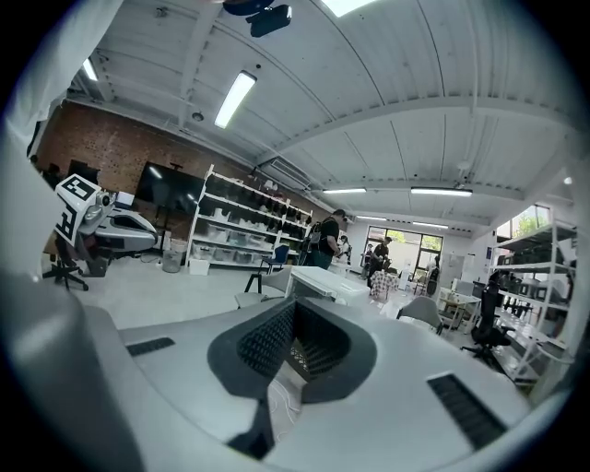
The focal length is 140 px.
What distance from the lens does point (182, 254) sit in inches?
83.69

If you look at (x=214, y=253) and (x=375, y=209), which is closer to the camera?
(x=214, y=253)

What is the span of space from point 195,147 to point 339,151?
3170 millimetres

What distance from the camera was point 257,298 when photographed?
4.155 ft

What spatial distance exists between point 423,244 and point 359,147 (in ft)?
14.202

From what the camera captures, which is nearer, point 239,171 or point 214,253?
point 214,253

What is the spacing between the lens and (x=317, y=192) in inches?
187.43

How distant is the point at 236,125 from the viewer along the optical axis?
2.322 metres

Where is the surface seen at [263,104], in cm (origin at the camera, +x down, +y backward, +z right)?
(-199.1, -171.9, -54.3)

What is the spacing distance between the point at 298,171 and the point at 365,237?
12.423ft

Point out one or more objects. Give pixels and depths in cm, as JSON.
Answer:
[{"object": "oven", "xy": [324, 281], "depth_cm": 70.0}]

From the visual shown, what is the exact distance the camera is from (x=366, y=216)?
200.25 inches

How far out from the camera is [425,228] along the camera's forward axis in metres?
3.916

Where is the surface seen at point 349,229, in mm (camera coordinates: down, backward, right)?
(-76, -5909, 2296)

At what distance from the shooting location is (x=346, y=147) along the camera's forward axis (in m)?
2.343

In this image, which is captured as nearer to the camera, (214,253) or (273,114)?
(273,114)

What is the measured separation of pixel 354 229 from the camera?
576.5 cm

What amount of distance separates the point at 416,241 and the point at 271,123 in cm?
569.1
